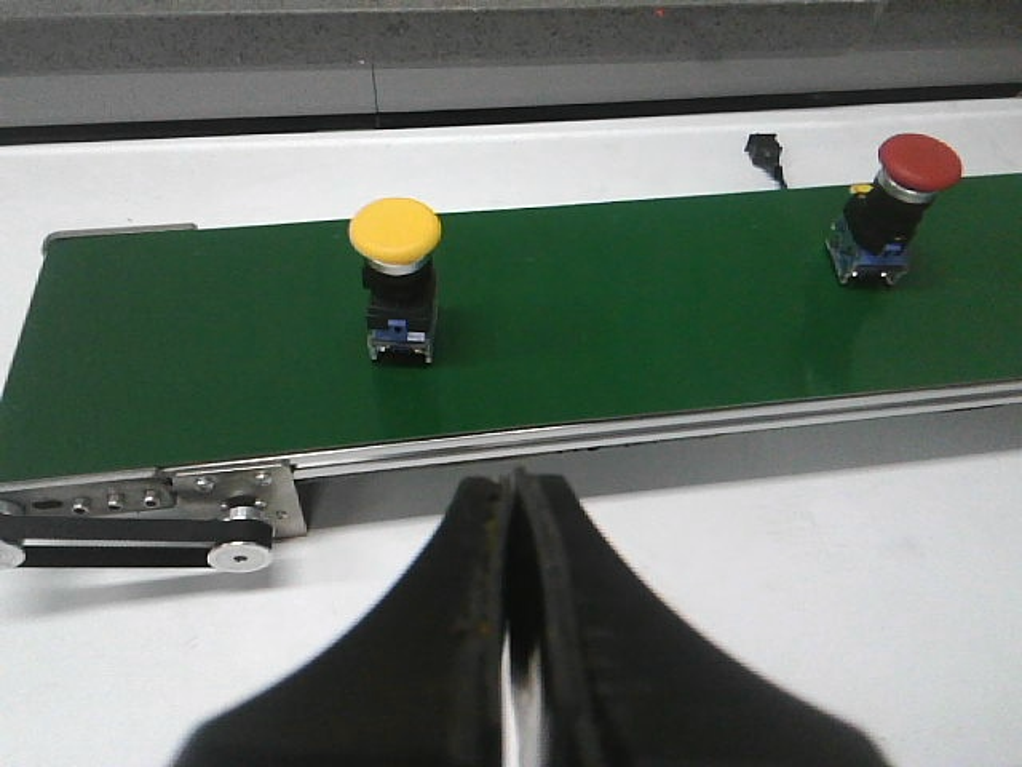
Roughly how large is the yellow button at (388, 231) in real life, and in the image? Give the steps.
Actual size: about 3.7 cm
Endpoints: (348, 231), (439, 231)
Apparent size = 439 - 348 = 91 px
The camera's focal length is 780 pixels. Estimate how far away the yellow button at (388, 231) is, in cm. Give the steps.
Depth = focal length * actual size / apparent size = 780 * 3.7 / 91 = 31.7 cm
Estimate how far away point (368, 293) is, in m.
0.401
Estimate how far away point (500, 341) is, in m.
0.385
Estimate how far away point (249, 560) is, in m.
0.350
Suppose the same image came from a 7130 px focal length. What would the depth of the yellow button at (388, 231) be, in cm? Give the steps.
Depth = focal length * actual size / apparent size = 7130 * 3.7 / 91 = 289.9 cm
